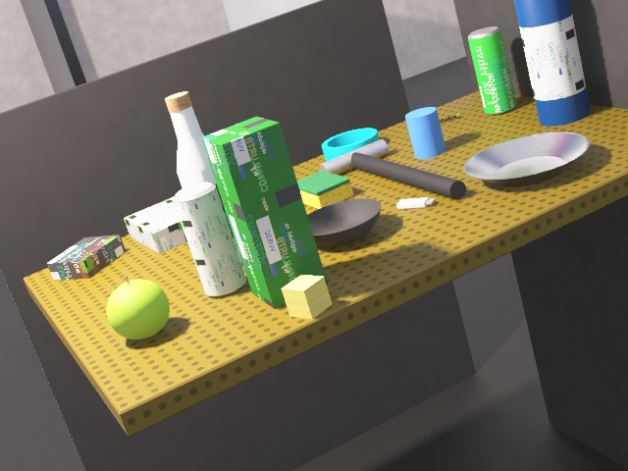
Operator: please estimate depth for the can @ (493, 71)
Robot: 1.58m
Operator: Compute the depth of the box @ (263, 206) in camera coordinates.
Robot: 1.10m
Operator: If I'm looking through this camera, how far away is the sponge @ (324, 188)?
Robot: 1.40m
